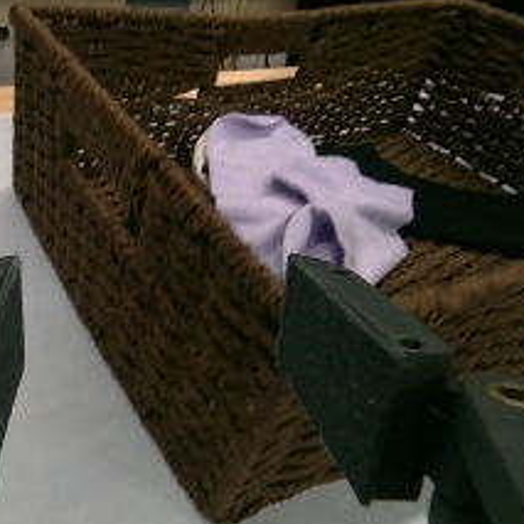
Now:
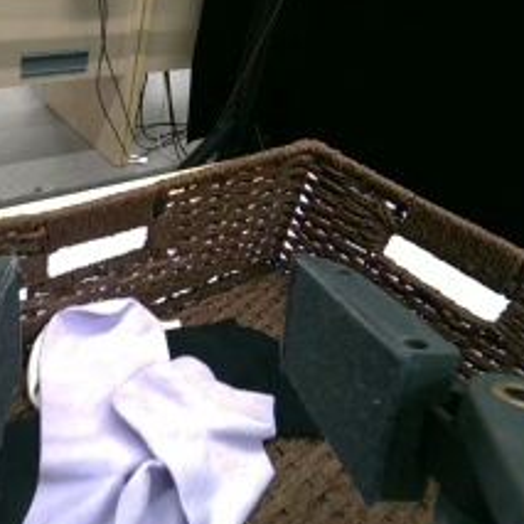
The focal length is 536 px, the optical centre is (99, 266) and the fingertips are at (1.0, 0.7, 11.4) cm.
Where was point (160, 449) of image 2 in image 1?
[318, 202]
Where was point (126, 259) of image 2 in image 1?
[279, 84]
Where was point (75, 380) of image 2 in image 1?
[238, 162]
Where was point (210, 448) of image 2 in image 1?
[356, 220]
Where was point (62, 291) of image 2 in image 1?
[226, 99]
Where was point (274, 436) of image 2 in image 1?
[409, 226]
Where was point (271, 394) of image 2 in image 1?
[411, 188]
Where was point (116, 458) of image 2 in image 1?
[280, 208]
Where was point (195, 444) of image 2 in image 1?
[345, 211]
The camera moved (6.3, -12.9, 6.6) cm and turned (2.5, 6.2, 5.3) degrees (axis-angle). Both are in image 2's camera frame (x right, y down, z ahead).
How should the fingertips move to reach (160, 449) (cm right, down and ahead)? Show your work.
In image 1: (318, 202)
Lens distortion: small
Without the rotation = (318, 202) rotated by (-2.5, -6.2, -5.3) degrees = (247, 211)
Disparity in y = 211 - 449 = -238 px
Pixels from centre = 211 - 266 = -55 px
Depth = (focal length · move down - pixels from centre · move ahead) / disparity = (536 · (-12.9) - (-55) · 6.6) / (-238) = (-6914.4 - (-363)) / (-238) = -6551.4 / (-238) = 27.5 cm
Right of the camera = (x - centre x) · depth / focal length = (160 - 99) · 27.5 / 536 = 3.1 cm
Down from the camera = (y - centre y) · depth / focal length = (449 - 266) · 27.5 / 536 = 9.4 cm
From the fingertips = (right, down, depth) - fingertips = (3.1, 9.4, 27.5) - (1.0, 0.7, 11.4) = (2.1, 8.7, 16.1) cm
If I closed now, would that point be between the fingertips? no
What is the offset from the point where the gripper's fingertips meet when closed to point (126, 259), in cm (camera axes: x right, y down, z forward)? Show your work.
In image 1: (279, 84)
Lens distortion: small
Without the rotation = (279, 84) rotated by (-2.5, -6.2, -5.3) degrees = (199, 102)
Disparity in y = 102 - 259 = -157 px
Pixels from centre = 102 - 266 = -164 px
Depth = (focal length · move down - pixels from centre · move ahead) / disparity = (536 · (-12.9) - (-164) · 6.6) / (-157) = (-6914.4 - (-1082.4)) / (-157) = -5832 / (-157) = 37.1 cm
Right of the camera = (x - centre x) · depth / focal length = (126 - 99) · 37.1 / 536 = 1.9 cm
Down from the camera = (y - centre y) · depth / focal length = (259 - 266) · 37.1 / 536 = -0.5 cm
From the fingertips = (right, down, depth) - fingertips = (1.9, -0.5, 37.1) - (1.0, 0.7, 11.4) = (0.9, -1.2, 25.7) cm
If I closed now, would that point be between the fingertips? no
